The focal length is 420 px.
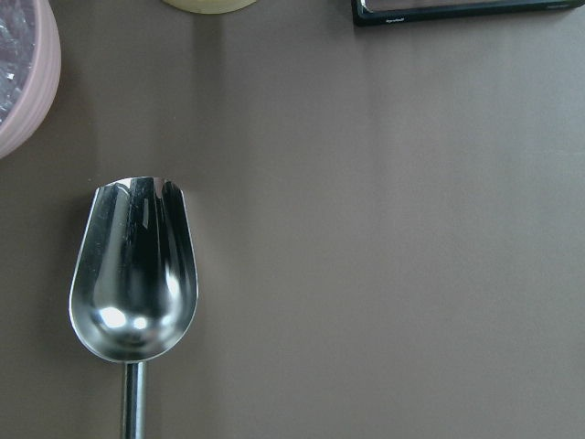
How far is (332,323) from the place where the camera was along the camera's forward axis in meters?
0.373

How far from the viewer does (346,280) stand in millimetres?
373

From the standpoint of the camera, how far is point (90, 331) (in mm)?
323

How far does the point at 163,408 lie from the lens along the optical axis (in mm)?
366

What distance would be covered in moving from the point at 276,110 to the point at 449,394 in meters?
0.296

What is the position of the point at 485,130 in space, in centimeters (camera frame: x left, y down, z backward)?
(-17.2, -7.9, -37.8)

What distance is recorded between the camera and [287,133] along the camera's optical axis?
0.369 meters

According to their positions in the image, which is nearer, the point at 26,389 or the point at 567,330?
the point at 26,389

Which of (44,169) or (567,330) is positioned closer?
(44,169)

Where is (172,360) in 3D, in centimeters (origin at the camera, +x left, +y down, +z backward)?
(10.5, 12.4, -36.6)

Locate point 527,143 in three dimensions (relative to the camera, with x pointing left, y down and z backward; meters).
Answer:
(-0.211, -0.068, -0.380)

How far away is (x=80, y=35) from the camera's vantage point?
359 millimetres

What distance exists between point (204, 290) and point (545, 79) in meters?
0.358

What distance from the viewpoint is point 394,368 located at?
37.6cm

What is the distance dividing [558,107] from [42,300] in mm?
484

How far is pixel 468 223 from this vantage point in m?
0.378

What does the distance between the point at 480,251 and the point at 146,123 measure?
0.314 m

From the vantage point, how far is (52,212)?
0.359m

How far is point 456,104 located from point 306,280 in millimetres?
205

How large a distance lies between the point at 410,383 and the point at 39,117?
371 mm
